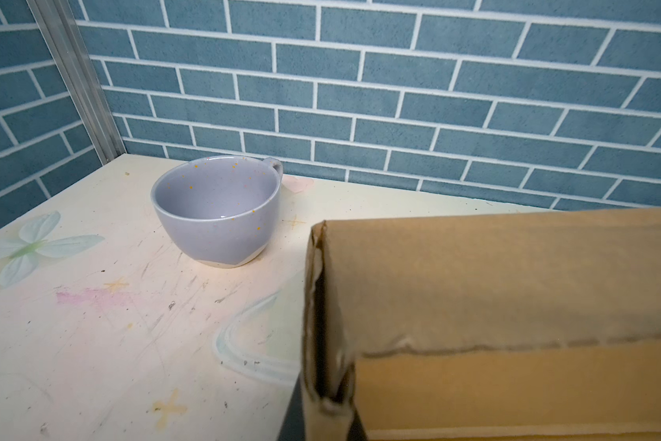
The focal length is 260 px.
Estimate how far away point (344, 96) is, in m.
0.40
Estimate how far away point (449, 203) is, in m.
0.41
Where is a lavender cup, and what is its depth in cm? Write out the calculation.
Location: (214, 198)
Endpoints: (212, 265), (218, 156)
Span in pixels = √((218 − 212)² + (265 − 156)²) = 109 px
Real span ≈ 12.3 cm
Depth = focal length × real span ÷ span in pixels = 260 × 12.3 ÷ 109 = 29.3 cm
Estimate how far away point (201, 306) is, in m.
0.25
